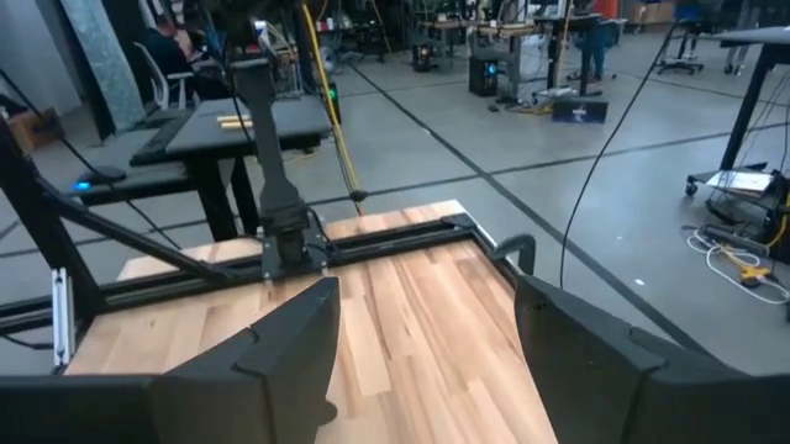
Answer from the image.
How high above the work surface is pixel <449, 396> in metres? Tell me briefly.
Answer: It's 0.000 m up.
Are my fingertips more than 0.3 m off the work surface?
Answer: yes
